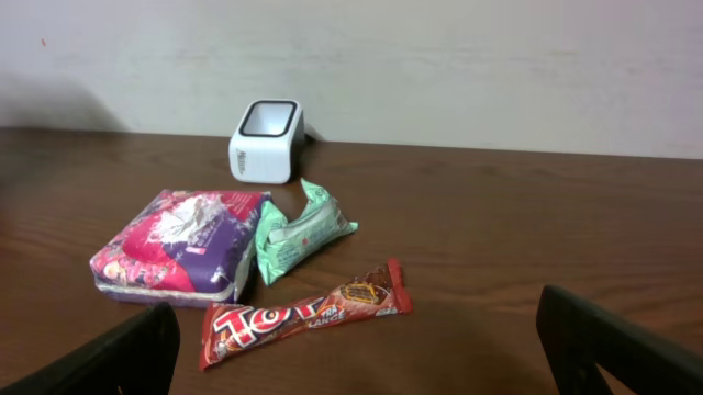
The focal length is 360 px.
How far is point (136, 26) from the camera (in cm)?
58.0
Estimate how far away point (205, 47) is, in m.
0.577
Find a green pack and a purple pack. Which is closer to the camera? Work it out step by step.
Green pack: pixel (287, 240), depth ≈ 32.7 cm
Purple pack: pixel (177, 257), depth ≈ 28.8 cm
Comparison: 28.8 < 32.7
Closer: purple pack
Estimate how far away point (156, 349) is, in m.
0.085
